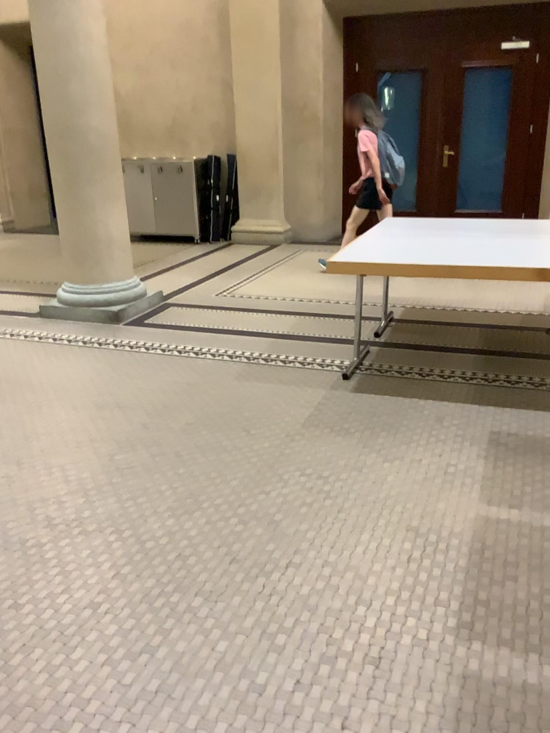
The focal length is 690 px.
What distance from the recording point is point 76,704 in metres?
1.85

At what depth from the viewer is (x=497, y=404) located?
3661 millimetres

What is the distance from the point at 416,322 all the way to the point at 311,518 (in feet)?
8.32

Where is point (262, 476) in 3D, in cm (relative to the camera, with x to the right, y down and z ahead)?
(-5, 48, 303)

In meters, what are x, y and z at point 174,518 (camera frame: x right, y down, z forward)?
(-0.39, 0.60, 2.72)

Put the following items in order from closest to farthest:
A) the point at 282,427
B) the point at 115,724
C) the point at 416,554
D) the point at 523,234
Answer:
the point at 115,724
the point at 416,554
the point at 282,427
the point at 523,234

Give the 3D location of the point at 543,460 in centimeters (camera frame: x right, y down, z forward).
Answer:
(120, 42, 307)

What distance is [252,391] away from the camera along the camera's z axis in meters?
3.96

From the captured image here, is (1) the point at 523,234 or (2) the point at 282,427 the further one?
(1) the point at 523,234

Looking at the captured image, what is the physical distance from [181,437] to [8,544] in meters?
1.04

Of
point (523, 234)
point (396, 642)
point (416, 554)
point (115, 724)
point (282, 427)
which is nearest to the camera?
point (115, 724)

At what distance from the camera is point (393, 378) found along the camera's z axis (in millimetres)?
4056

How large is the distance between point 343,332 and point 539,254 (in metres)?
1.52

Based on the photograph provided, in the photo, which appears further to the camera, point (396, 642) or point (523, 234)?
point (523, 234)

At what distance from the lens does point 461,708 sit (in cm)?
180

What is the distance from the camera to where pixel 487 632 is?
80.9 inches

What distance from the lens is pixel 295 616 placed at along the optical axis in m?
2.15

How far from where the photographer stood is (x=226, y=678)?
192cm

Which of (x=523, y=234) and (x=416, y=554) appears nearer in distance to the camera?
(x=416, y=554)

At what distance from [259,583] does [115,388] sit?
2042mm

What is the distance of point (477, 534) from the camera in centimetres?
254

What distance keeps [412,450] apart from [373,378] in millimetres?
907

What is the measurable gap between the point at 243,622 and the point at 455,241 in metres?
2.71
